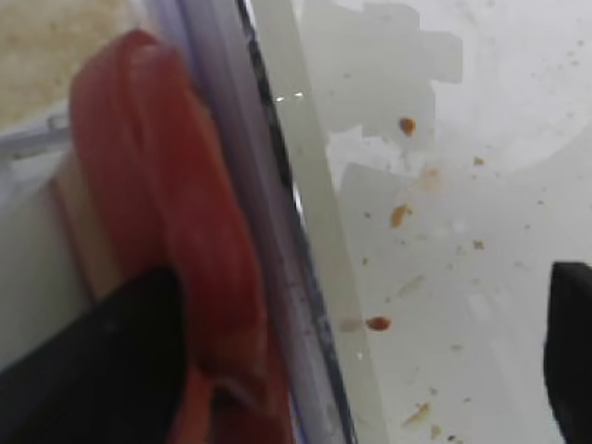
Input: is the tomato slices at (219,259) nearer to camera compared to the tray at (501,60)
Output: Yes.
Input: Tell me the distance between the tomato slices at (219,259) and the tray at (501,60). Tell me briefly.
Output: roughly 8.9cm
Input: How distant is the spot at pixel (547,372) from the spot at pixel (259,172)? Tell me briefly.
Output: Looks like 7.7cm.
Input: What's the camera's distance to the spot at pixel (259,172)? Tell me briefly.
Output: Estimated at 16.3cm.
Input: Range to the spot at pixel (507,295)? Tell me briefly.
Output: Maybe 18.4cm.
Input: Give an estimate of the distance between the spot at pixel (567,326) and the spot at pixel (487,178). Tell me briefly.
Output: About 6.7cm apart.
